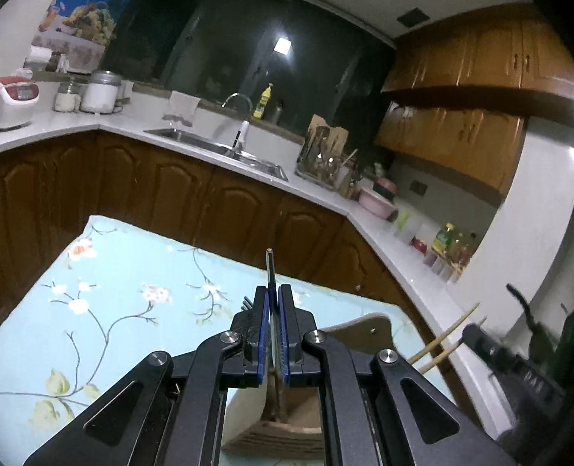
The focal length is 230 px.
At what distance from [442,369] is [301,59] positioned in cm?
197.0

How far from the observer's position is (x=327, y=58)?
1.44 metres

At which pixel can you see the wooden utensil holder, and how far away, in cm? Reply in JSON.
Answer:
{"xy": [282, 428], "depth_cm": 11.4}

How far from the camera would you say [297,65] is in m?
1.45

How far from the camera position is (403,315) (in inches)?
21.95

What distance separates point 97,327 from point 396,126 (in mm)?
1825

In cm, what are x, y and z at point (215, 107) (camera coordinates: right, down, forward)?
(-47.3, -86.3, 137.9)

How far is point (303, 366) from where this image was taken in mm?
67

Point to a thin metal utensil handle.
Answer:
(269,269)

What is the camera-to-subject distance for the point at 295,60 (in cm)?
142.6

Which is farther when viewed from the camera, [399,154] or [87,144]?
[399,154]

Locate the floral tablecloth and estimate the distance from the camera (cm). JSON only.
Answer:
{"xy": [104, 288], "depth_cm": 24.7}

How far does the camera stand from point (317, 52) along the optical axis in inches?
55.72

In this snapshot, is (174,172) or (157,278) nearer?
(157,278)

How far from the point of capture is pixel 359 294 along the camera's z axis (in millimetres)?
887

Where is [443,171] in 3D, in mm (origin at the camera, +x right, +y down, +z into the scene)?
(869, -337, 1041)

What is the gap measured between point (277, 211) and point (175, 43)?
1612 millimetres

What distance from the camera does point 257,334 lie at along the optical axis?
80 mm

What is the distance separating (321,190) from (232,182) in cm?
59.7

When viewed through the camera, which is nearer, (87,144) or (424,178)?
(87,144)
